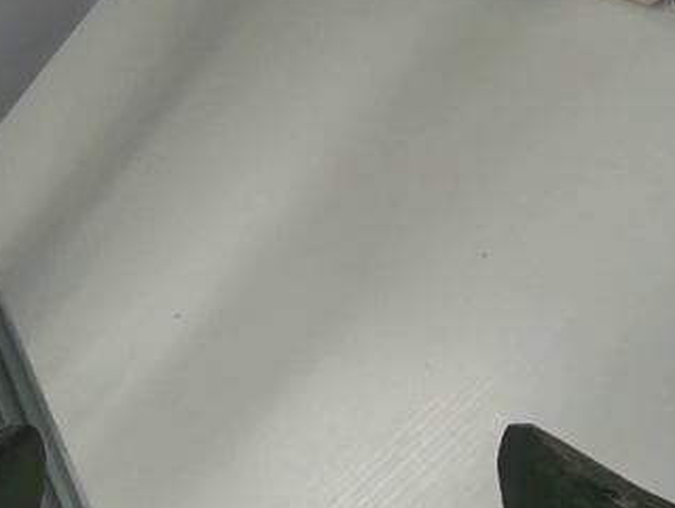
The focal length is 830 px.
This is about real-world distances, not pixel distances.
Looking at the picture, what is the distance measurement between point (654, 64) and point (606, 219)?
0.09 meters

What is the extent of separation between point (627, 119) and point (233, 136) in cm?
28.5

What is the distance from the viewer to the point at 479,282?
1.487ft

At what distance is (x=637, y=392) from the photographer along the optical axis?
1.256 ft

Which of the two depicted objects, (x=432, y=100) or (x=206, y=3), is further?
(x=206, y=3)

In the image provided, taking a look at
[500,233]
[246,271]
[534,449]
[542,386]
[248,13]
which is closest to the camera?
[534,449]

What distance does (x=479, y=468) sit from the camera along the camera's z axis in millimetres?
407

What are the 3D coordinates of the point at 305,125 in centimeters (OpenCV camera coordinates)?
(-2.2, -8.7, 58.0)

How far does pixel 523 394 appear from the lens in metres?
0.41

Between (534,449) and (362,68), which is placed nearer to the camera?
(534,449)

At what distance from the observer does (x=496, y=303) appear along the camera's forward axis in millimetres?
442

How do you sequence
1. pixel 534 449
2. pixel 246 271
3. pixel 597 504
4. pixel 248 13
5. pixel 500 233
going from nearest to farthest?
pixel 597 504 < pixel 534 449 < pixel 500 233 < pixel 246 271 < pixel 248 13

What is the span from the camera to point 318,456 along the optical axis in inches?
18.15

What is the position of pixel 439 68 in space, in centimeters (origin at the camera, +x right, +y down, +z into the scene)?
(6.3, -11.4, 53.4)

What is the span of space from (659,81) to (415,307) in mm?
172

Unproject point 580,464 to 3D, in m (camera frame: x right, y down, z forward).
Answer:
(0.036, 0.031, 0.121)

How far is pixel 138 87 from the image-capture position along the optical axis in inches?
28.20

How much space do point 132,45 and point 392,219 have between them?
1.202 feet

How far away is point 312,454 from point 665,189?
231mm

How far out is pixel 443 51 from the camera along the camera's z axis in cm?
53.8

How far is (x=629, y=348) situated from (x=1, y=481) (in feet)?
1.09

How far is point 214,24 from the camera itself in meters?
0.69

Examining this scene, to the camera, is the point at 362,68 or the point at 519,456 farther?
the point at 362,68
